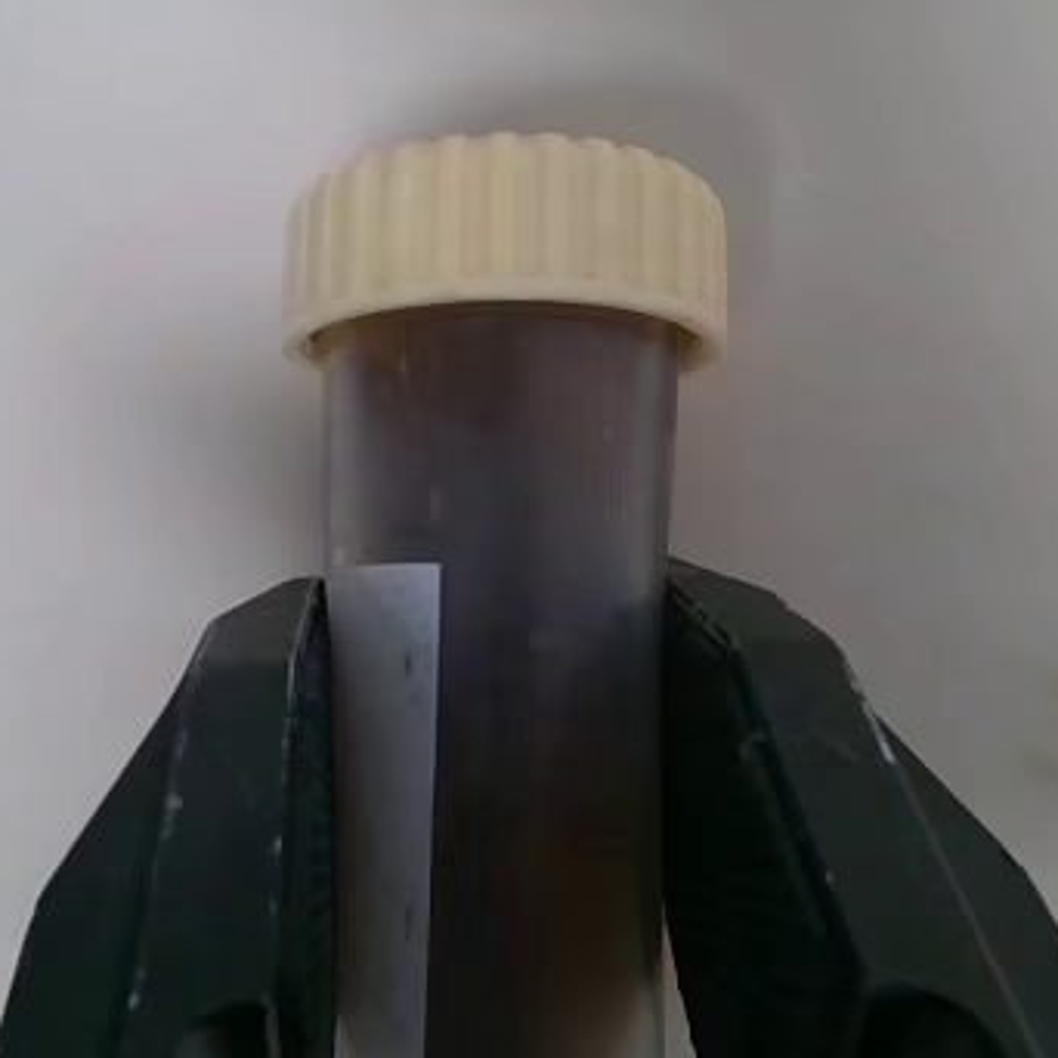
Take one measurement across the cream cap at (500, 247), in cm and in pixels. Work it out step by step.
Real size ≈ 3.1 cm
Edge pixels: (289, 244), (725, 251)
Size in pixels = √((725 − 289)² + (251 − 244)²) = 436 px
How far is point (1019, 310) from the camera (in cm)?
10.6
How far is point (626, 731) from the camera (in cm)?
8.1
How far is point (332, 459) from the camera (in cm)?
8.9
